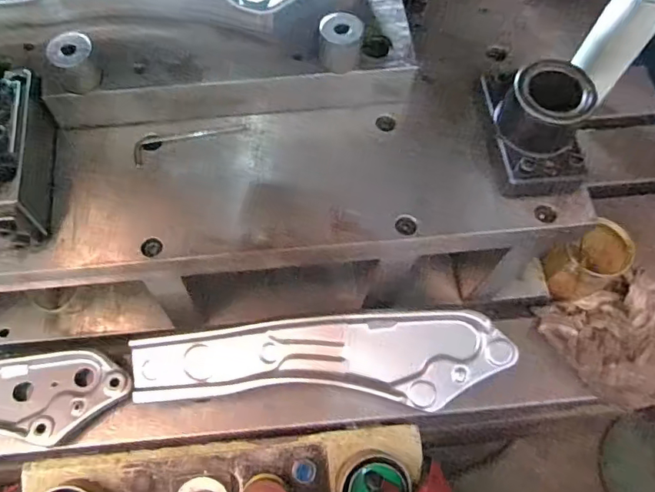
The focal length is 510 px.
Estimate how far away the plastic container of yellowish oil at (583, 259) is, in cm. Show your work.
Endpoints: (547, 289), (630, 236)
Actual span ≈ 12.7 cm
Span in pixels = √((630 - 547)² + (289 - 236)²) = 98 px
Depth = focal length · actual span / span in pixels = 510 · 12.7 / 98 = 66.1 cm
